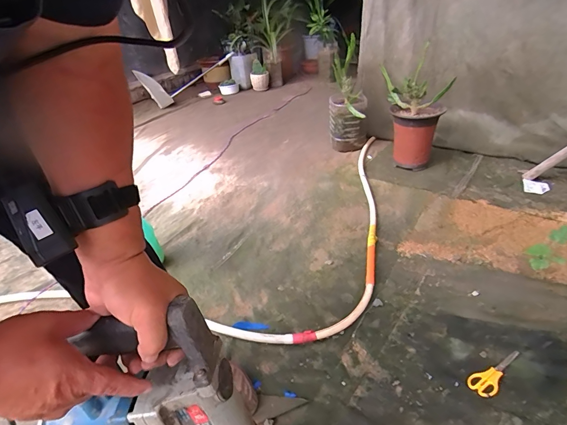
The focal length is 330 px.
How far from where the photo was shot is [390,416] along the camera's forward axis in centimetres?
63.6

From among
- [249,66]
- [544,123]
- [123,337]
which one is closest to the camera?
[123,337]

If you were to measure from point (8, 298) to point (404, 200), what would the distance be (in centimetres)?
130.7

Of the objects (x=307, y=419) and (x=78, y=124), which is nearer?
(x=78, y=124)

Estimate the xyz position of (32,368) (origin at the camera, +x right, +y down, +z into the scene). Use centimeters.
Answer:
(-20.8, 12.9, 27.4)

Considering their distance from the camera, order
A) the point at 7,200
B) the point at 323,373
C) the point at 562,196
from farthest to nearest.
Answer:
the point at 562,196
the point at 323,373
the point at 7,200

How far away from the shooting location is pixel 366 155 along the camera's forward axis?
1.364 meters

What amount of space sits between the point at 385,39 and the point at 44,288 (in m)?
1.630

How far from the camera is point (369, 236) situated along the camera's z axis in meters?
1.030

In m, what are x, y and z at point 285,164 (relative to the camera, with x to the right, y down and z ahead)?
(0.008, -0.206, 1.433)

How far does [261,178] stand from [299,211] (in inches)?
10.91

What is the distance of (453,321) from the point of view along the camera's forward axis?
76.5 cm

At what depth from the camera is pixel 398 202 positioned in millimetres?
1124

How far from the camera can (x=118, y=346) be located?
35.0 cm

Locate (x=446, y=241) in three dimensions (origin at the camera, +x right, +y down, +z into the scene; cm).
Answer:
(47.2, 8.4, 95.5)

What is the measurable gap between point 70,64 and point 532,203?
1.133 metres

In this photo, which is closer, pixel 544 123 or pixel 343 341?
pixel 343 341

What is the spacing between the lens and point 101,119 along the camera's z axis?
0.307 m

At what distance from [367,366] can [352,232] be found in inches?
17.78

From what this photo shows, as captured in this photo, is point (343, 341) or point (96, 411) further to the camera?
point (343, 341)

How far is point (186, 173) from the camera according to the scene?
5.240 feet

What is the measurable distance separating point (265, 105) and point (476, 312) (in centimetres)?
189.0

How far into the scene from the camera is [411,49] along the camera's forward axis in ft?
4.613
